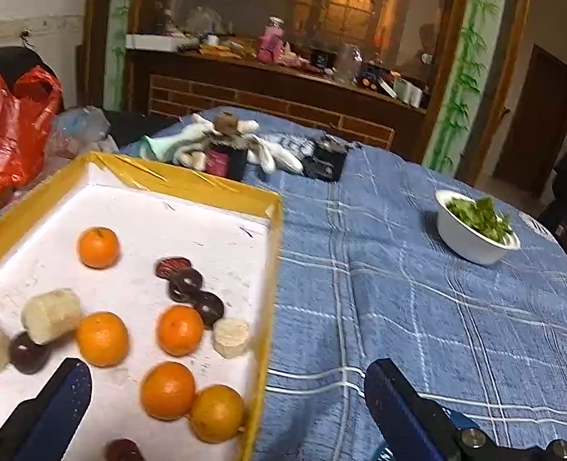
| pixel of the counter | (x=433, y=334) |
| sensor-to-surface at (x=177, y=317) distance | 219 mm |
